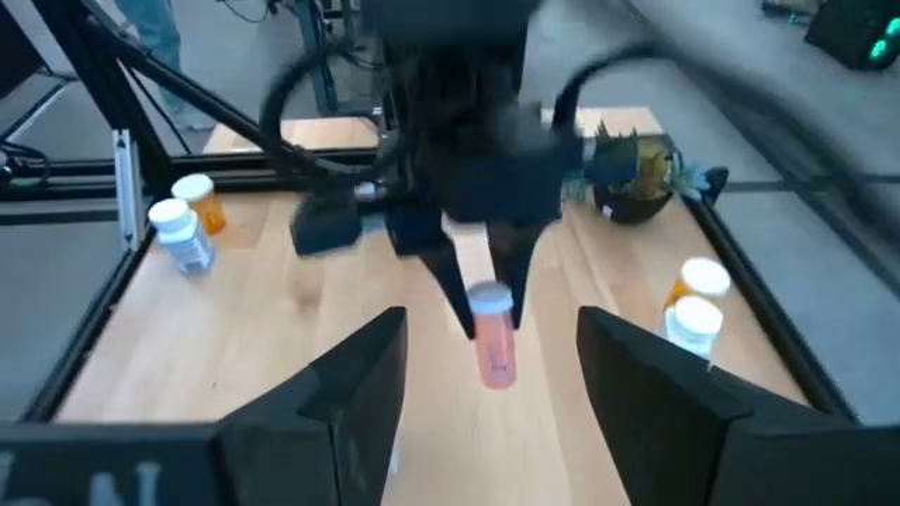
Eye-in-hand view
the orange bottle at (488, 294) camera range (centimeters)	25.8
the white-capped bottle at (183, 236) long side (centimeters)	9.1
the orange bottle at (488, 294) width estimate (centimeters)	2.2
